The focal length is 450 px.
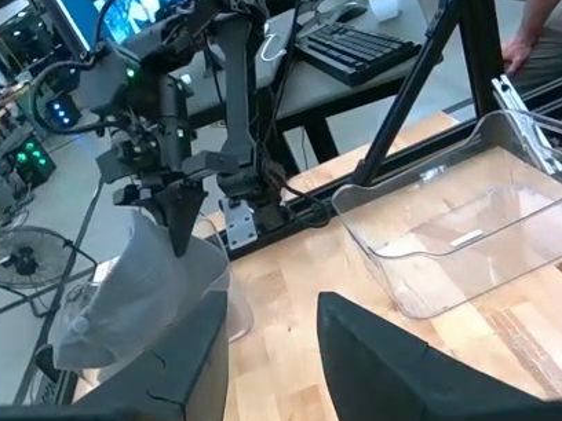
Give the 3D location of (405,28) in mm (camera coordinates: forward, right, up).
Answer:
(1085, 283, 421)

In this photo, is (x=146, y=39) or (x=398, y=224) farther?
(x=398, y=224)

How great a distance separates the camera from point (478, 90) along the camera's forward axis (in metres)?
0.682

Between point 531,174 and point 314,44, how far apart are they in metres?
0.726

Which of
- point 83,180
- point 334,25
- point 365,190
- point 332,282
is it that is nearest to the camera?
point 332,282

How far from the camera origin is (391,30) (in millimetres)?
1106

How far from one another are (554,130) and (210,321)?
0.580 metres

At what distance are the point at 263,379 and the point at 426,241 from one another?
0.917 ft

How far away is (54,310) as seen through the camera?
8.388 feet

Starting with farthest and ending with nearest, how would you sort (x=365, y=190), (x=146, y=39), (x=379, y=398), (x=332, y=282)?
(x=365, y=190), (x=332, y=282), (x=146, y=39), (x=379, y=398)

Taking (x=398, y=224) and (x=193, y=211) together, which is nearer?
(x=193, y=211)

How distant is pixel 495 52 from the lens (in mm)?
655

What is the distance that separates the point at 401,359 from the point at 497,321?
46.6cm

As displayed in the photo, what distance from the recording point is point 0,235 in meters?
2.423

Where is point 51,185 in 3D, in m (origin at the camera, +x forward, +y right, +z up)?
(4.565, -2.485, 0.280)

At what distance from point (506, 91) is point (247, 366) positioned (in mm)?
517

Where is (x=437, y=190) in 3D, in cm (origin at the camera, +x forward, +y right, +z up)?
(69.2, 22.7, 2.9)

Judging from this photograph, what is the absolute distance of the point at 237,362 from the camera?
1.829ft

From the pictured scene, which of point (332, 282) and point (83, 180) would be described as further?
point (83, 180)

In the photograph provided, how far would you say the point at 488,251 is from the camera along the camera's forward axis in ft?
1.760

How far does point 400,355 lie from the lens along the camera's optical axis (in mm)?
73

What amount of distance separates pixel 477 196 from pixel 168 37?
0.458 metres

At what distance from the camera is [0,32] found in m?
5.079
